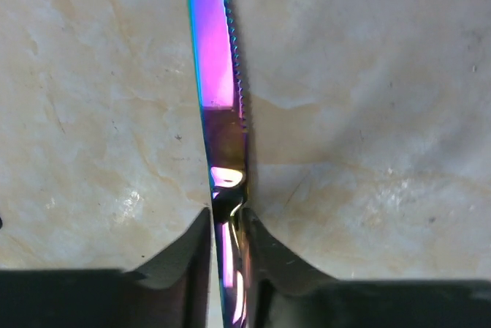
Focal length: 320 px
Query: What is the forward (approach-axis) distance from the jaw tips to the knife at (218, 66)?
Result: Estimated 2.7 centimeters.
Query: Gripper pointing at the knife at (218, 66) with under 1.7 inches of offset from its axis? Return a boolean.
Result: False
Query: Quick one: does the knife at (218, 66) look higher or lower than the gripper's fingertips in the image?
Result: In the image, the knife at (218, 66) appears higher than the gripper's fingertips.
